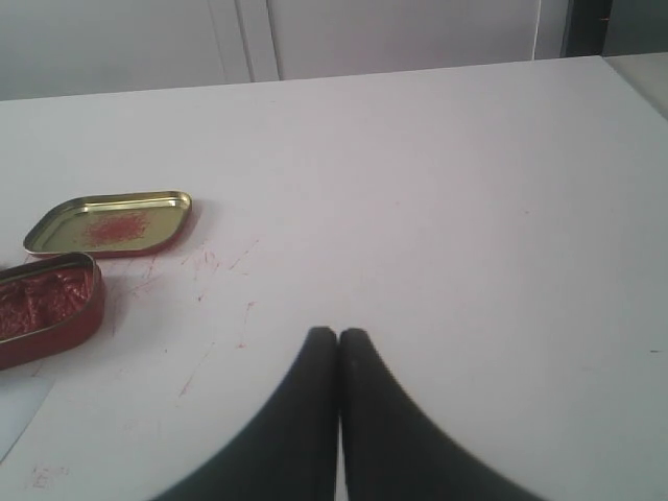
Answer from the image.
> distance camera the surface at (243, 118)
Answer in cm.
~63.3 centimeters
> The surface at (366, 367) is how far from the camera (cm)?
~9.3 centimeters
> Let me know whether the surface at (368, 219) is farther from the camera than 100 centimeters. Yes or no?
no
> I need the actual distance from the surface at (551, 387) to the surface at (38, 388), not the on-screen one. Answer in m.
~0.311 meters
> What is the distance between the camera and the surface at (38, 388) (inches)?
~12.8 inches
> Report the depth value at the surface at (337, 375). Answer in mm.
~91 millimeters
